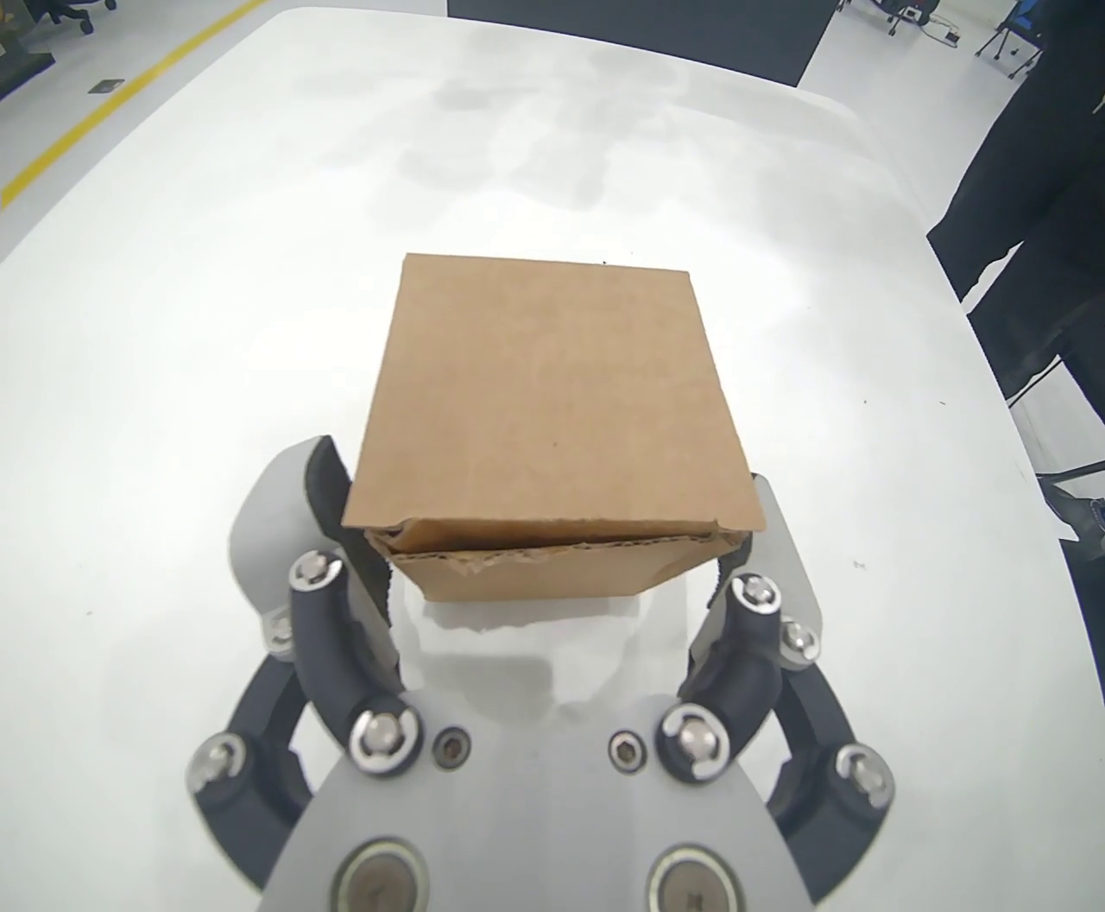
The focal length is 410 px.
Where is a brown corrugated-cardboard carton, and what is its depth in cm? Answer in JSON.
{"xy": [550, 438], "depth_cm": 8.6}
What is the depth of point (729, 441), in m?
0.088
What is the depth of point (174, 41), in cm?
161.7
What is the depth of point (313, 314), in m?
0.207
